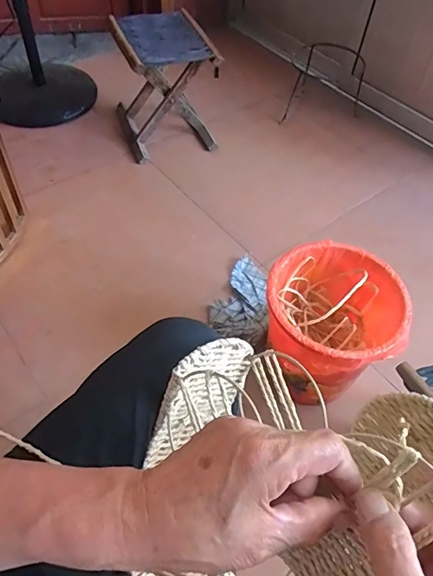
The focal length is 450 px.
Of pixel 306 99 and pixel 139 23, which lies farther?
pixel 306 99

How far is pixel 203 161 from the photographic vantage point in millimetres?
1415

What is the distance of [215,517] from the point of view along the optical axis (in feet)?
0.848

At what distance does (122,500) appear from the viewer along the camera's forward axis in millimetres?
278

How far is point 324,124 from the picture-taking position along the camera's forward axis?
1540 millimetres

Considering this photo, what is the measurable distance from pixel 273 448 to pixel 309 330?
657mm

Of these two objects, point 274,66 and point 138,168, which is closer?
point 138,168

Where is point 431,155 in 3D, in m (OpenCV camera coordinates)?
(0.703, -0.434, 1.449)

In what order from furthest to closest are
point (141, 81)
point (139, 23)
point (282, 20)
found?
point (282, 20), point (141, 81), point (139, 23)

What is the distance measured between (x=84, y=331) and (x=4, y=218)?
395 mm

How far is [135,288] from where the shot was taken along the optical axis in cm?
109.0

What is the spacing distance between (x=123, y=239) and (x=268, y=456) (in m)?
1.011

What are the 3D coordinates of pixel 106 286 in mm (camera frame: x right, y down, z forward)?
(-271, -3, 1101)

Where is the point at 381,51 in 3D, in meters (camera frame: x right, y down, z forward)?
(0.553, -0.797, 1.481)

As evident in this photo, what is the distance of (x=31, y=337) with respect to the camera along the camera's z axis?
3.262 ft

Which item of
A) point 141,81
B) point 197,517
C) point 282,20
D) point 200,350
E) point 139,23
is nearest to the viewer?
point 197,517

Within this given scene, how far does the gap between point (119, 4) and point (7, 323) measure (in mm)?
1734

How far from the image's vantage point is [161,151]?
140.8 centimetres

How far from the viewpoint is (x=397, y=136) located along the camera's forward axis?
150.0 cm

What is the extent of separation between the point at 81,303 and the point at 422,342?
2.709 ft

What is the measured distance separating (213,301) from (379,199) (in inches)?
25.19

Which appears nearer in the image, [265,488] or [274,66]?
[265,488]

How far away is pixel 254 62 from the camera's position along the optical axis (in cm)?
159.6
